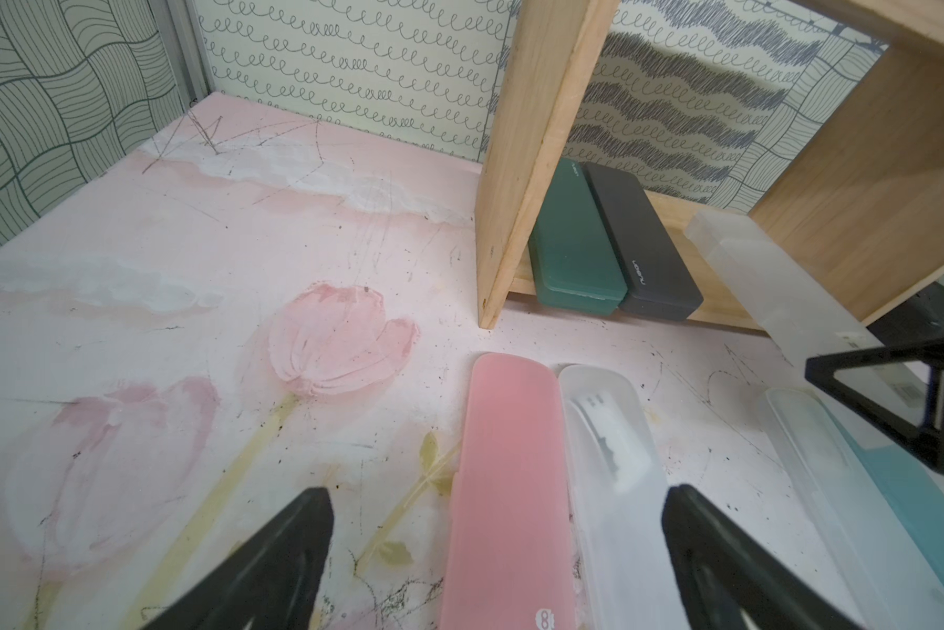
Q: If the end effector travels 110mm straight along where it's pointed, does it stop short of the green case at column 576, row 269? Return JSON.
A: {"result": true}
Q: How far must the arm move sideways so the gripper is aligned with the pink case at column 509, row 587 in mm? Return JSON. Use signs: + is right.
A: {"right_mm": 7}
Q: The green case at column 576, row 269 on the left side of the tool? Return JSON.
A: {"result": false}
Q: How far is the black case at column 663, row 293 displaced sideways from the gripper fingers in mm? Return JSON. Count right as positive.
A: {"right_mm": 135}
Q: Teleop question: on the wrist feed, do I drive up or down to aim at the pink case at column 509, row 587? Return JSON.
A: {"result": "down"}
